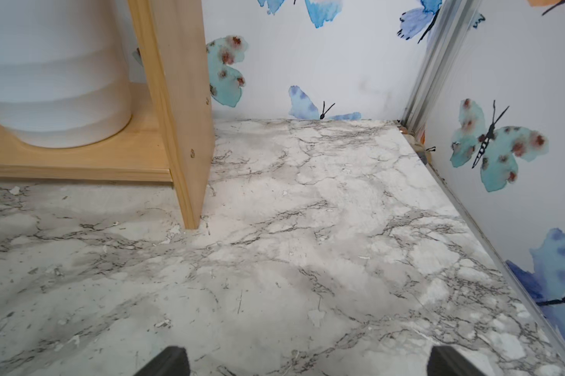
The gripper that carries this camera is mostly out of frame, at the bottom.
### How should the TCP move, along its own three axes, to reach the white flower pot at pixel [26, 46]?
16.6 centimeters to the left, 10.4 centimeters up, 11.6 centimeters forward

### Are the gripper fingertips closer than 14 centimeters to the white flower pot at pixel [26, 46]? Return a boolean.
false

